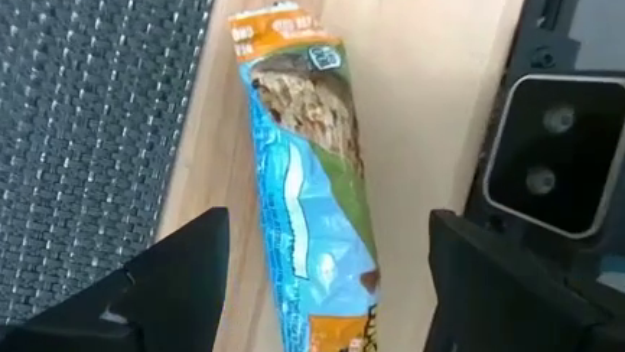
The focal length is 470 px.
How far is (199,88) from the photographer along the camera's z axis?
134 mm

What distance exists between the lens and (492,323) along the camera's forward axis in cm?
8.1

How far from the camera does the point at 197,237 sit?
88 millimetres

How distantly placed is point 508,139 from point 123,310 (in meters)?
0.13

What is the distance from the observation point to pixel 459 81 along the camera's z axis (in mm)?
157

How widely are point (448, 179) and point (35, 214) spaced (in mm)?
130

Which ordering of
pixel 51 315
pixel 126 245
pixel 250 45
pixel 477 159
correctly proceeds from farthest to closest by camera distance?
pixel 477 159 > pixel 126 245 > pixel 250 45 > pixel 51 315

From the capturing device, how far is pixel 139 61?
128 millimetres

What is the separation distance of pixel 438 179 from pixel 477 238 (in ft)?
0.24

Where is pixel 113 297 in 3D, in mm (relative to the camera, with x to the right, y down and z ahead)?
(-28, 17, 64)

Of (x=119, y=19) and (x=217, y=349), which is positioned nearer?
(x=119, y=19)

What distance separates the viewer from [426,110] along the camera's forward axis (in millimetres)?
156

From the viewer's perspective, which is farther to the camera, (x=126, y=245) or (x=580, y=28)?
(x=580, y=28)

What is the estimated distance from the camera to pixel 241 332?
0.15 metres

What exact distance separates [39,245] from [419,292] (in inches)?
4.81

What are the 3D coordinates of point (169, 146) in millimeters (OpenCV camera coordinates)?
(-42, -9, 135)

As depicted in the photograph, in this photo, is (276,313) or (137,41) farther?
(276,313)

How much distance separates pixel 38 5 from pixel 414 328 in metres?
0.16

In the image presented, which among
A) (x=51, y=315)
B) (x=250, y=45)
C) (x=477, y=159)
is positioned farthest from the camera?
(x=477, y=159)

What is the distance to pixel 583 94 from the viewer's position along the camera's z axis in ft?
0.41

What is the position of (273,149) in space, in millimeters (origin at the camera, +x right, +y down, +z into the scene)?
(-11, -7, 126)

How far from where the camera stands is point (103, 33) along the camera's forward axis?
0.405 feet

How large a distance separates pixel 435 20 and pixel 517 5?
30 mm
